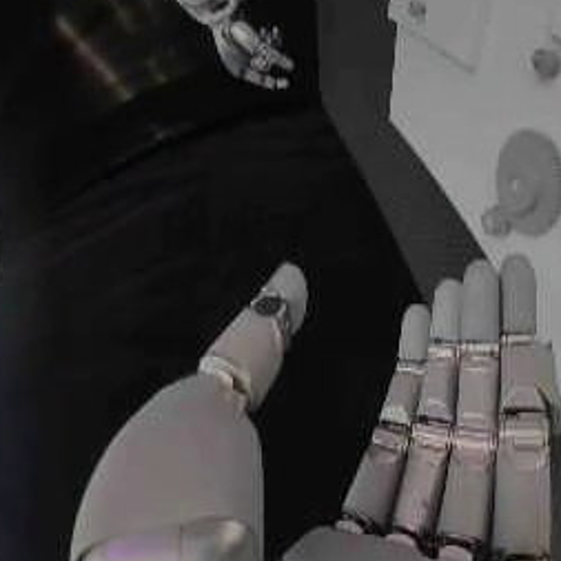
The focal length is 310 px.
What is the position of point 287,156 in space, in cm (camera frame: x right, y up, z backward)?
(1.9, 38.9, -117.2)

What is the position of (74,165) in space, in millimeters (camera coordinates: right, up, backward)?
(-1019, 493, -1322)

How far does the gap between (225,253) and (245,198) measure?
0.707 ft

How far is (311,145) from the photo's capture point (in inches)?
46.97

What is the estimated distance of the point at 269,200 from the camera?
1.034 meters

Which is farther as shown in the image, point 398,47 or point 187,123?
point 187,123

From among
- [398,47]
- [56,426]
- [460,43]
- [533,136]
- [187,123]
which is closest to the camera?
[533,136]

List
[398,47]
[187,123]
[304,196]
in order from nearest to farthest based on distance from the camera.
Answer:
[398,47], [304,196], [187,123]

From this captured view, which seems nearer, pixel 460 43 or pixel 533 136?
pixel 533 136

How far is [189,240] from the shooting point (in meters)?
0.996

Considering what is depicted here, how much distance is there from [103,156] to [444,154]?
1.535m

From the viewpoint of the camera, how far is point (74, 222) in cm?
126.3

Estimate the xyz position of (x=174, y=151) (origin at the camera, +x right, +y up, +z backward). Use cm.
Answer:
(-49.9, 49.0, -137.1)

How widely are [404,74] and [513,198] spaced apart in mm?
214

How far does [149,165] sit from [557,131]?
1.494 m

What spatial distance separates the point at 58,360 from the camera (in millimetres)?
842

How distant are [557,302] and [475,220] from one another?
105 mm

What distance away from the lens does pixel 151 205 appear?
1168 mm

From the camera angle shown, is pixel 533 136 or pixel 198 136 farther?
pixel 198 136

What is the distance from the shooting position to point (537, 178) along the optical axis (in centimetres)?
15.5

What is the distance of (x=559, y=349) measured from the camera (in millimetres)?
164

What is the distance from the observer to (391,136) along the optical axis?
16.55 inches

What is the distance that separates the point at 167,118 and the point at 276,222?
78.8 cm
